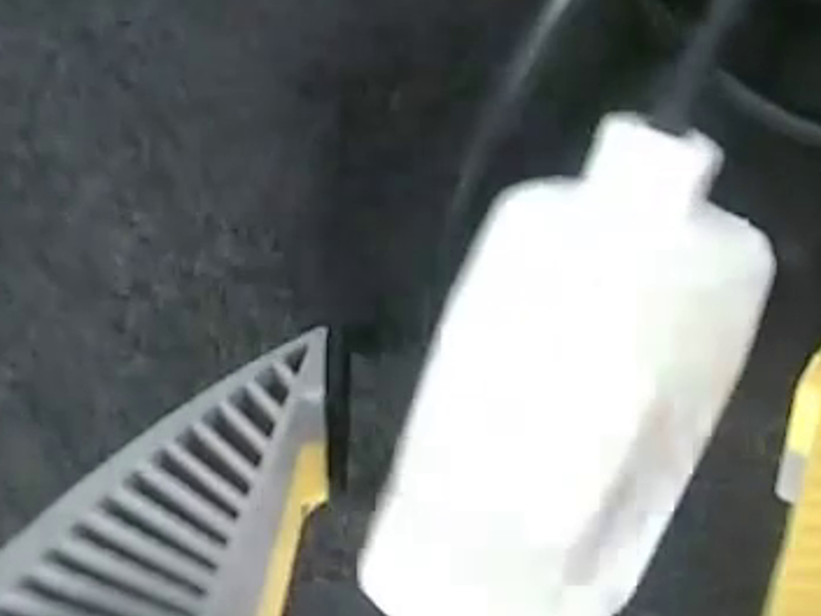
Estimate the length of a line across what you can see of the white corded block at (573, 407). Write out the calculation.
Physical size ≈ 2.7 cm
Edges: (436, 341), (694, 466)
Size in pixels = √((694 - 436)² + (466 - 341)²) = 287 px
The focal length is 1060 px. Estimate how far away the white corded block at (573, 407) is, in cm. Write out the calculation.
Depth = focal length × physical size / size in pixels = 1060 × 2.7 / 287 = 10.0 cm
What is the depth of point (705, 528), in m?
0.130
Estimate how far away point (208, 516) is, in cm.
9.5
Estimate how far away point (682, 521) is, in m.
0.130
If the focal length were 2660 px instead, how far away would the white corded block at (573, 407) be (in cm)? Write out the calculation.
Depth = focal length × physical size / size in pixels = 2660 × 2.7 / 287 = 25.0 cm
